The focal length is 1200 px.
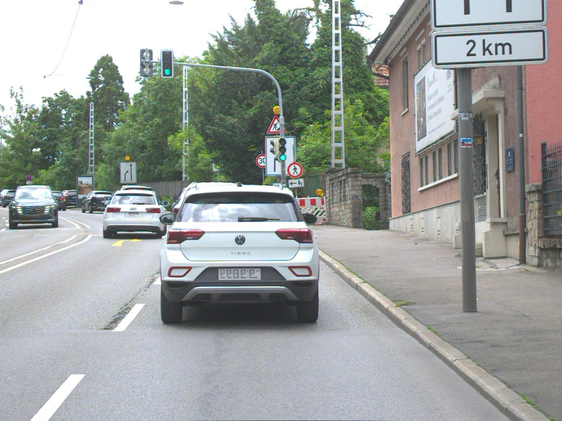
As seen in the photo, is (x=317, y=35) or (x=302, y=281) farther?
(x=317, y=35)

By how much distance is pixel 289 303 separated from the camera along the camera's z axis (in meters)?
12.4

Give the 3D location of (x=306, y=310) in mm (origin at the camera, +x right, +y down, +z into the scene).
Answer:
(279, 1080, 13062)

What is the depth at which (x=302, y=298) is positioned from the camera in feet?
41.0

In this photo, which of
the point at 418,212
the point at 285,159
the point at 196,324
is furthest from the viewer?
the point at 285,159

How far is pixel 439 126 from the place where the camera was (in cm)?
3024

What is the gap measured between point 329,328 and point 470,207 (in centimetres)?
1387

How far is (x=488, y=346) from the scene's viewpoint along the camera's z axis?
1067 centimetres

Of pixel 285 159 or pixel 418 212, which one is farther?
pixel 285 159

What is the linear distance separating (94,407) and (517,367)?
333cm

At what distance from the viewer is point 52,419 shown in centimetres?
788

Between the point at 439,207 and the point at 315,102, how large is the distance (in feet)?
79.6

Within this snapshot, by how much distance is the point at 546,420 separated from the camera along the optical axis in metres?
7.42

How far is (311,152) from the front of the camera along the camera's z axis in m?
49.9

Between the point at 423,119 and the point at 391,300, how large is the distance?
18828mm

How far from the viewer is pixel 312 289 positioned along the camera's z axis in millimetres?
12510

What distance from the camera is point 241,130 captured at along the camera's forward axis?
54157 millimetres

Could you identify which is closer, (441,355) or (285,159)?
(441,355)

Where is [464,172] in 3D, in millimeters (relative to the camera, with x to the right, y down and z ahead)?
(4170, -871, 27339)

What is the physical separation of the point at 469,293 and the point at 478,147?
9922 mm

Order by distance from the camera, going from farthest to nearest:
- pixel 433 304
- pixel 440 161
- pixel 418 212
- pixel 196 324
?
pixel 418 212 > pixel 440 161 > pixel 433 304 > pixel 196 324

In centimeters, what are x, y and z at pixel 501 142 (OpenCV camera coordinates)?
(430, -131, 2349)

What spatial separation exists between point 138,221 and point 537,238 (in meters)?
17.2
